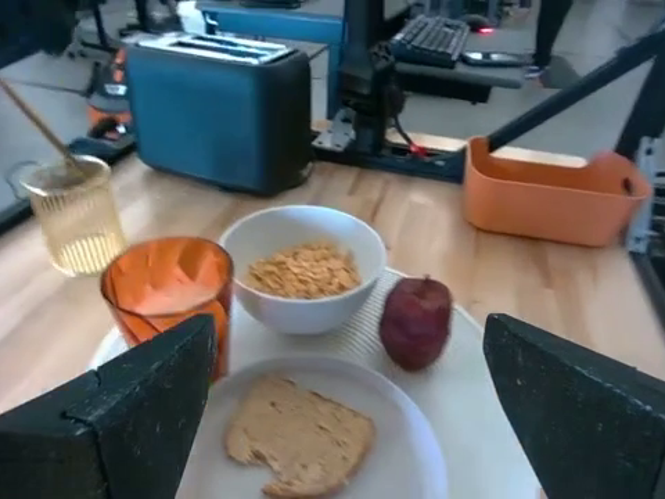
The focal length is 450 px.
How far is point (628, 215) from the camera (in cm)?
51.6
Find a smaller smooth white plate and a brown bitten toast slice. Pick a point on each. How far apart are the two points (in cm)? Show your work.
Smaller smooth white plate: pixel (405, 465), depth ≈ 31.0 cm
Brown bitten toast slice: pixel (297, 431), depth ≈ 32.2 cm
Difference across the image ≈ 7.8 cm
Depth difference = 32.2 - 31.0 = 1.2 cm
Straight-line distance = √(difference across the image² + depth difference²) = √(7.8² + 1.2²) = 7.9 cm
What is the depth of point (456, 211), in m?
0.613
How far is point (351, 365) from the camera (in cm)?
36.4
